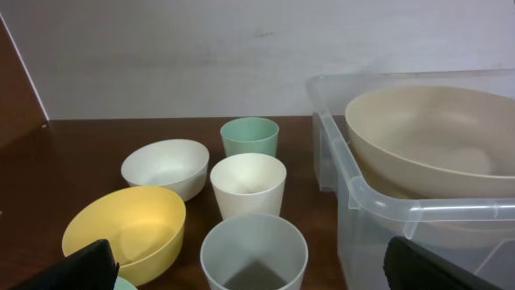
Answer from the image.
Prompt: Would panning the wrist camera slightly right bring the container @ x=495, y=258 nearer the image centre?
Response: Yes

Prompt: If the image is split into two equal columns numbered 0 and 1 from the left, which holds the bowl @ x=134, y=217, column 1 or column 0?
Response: Column 0

